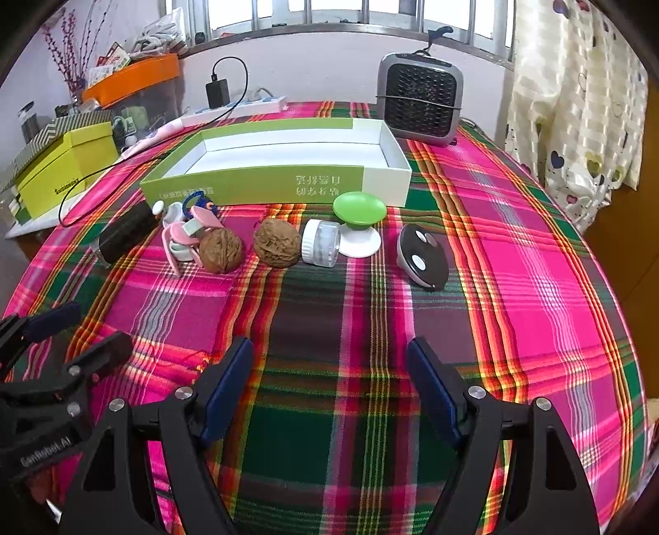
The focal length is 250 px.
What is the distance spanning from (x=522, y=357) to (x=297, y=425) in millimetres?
130

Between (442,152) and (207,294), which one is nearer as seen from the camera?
(207,294)

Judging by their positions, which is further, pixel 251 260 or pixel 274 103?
pixel 274 103

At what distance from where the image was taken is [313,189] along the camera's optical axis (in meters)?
0.190

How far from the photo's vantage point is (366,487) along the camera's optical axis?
0.257ft

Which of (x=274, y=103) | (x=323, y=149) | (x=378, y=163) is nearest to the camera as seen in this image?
(x=378, y=163)

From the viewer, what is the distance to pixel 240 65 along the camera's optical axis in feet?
1.539

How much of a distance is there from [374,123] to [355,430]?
1.017ft

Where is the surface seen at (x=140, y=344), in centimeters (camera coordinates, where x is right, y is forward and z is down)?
(-11.3, 11.9, 4.2)

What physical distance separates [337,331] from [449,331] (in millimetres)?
63

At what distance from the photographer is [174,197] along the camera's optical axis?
0.192 m

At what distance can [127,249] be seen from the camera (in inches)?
6.61

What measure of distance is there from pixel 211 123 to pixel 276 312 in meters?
0.491

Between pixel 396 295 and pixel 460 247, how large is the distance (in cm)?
7.2

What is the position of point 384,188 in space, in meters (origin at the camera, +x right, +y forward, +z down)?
(0.043, 0.185, -0.068)

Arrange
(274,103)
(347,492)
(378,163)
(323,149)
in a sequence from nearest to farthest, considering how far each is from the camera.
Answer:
(347,492) → (378,163) → (323,149) → (274,103)

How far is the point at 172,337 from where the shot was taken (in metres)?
0.124

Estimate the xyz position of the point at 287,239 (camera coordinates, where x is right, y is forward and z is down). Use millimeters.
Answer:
(-23, 142, -21)

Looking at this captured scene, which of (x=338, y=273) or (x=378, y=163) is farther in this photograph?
(x=378, y=163)

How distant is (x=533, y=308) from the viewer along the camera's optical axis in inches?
5.26

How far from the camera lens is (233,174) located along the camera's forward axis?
0.180 meters

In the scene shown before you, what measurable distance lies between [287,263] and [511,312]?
0.148 meters

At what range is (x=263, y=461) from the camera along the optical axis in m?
0.086
